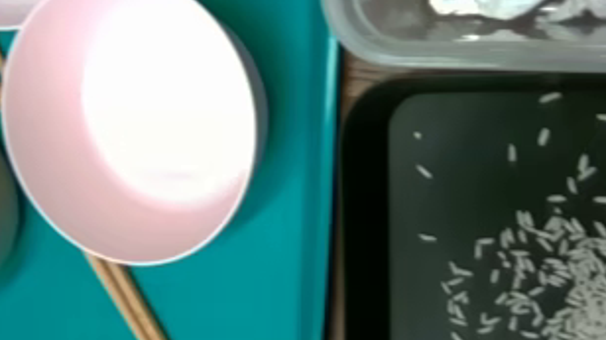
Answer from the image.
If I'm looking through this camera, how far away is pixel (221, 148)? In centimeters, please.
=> About 28.5cm from the camera.
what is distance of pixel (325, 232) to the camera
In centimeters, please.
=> It's roughly 27.4cm from the lens.
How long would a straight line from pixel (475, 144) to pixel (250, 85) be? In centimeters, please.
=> roughly 9.2cm
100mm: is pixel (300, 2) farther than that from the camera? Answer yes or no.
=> Yes.
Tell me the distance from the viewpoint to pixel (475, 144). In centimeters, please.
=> Roughly 26.0cm.
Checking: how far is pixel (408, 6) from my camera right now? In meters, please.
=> Roughly 0.247m from the viewpoint.
